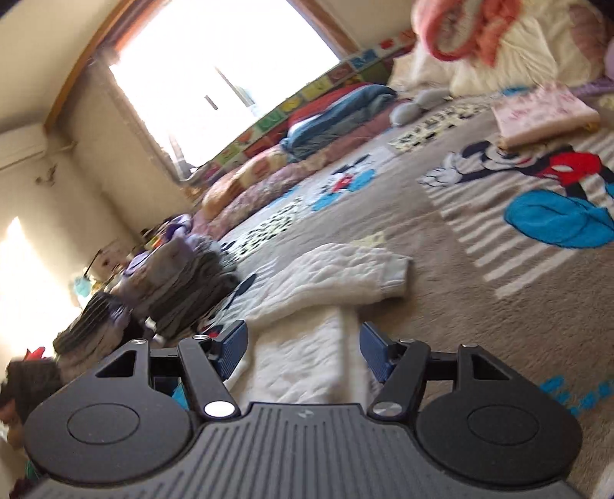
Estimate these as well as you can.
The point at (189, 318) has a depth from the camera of 60.5 centimetres.
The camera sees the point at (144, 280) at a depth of 52.5 centimetres.
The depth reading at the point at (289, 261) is 50.7 centimetres.
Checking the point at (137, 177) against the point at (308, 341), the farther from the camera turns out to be the point at (137, 177).
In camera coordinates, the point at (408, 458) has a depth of 3.8 centimetres.
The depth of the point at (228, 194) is 147.4 centimetres.
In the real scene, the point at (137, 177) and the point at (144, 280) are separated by 183.0 centimetres, point to point.
